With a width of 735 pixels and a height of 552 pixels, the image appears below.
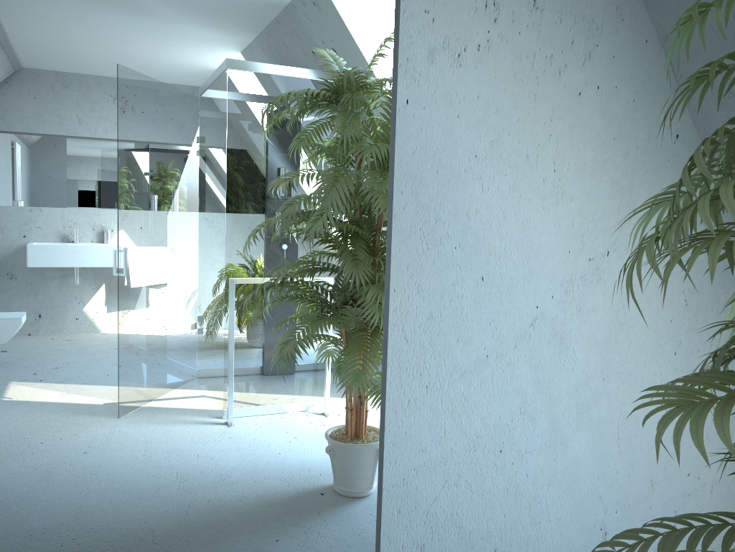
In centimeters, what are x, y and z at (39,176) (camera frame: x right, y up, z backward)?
(-69, 21, -135)

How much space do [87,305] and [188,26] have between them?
2.18 feet

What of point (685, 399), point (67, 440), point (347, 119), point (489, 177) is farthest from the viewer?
point (489, 177)

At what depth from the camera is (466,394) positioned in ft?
5.94

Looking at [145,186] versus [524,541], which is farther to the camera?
[524,541]

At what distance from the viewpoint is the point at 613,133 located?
193 centimetres

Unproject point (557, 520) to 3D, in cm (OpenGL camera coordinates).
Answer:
(59, -76, -199)

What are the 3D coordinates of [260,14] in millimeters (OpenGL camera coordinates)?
(-250, 615, -1495)

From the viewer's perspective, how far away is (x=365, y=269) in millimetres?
1666

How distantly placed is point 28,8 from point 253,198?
599mm

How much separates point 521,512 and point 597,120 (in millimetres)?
1201

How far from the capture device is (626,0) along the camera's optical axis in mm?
1900

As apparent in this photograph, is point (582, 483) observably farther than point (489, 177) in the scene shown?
Yes

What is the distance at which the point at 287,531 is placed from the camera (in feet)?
5.42

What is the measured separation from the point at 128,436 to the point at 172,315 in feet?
0.97

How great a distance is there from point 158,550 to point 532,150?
143 cm

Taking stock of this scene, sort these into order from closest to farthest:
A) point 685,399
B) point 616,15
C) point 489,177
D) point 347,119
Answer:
1. point 685,399
2. point 347,119
3. point 489,177
4. point 616,15

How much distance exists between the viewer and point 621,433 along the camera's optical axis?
6.78 feet

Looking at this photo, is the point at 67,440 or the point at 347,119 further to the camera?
the point at 347,119

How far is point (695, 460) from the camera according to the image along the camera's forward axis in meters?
2.22

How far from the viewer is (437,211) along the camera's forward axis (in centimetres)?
172

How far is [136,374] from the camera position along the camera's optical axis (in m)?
1.46

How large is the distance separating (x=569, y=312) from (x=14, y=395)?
1.49 meters
